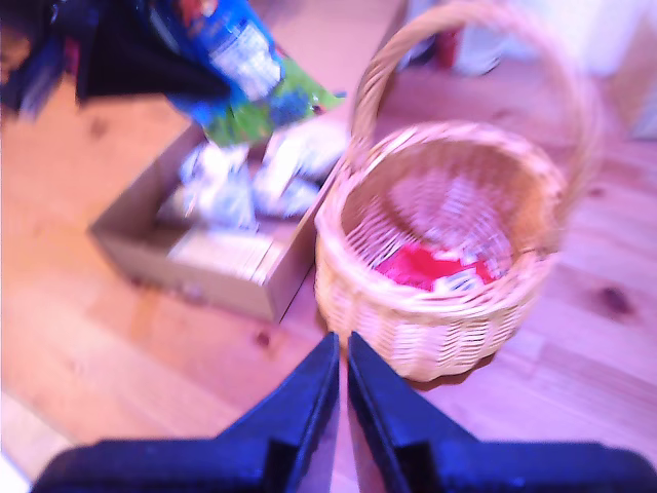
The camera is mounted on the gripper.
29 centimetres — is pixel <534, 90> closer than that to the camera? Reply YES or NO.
NO
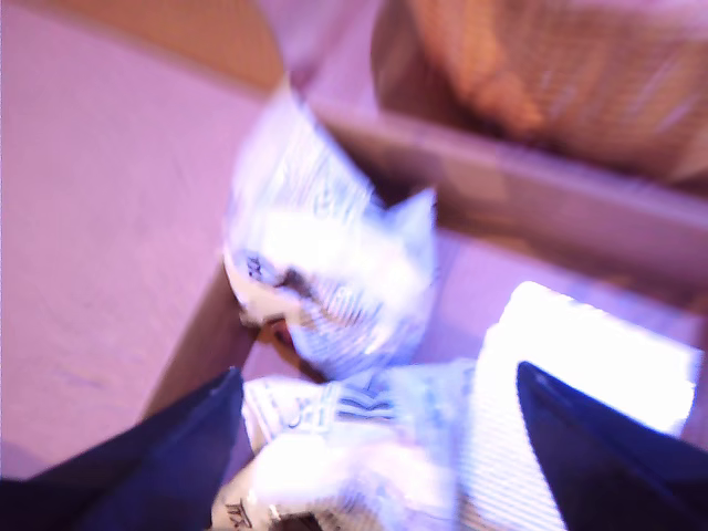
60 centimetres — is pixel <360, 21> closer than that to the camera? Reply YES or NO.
YES
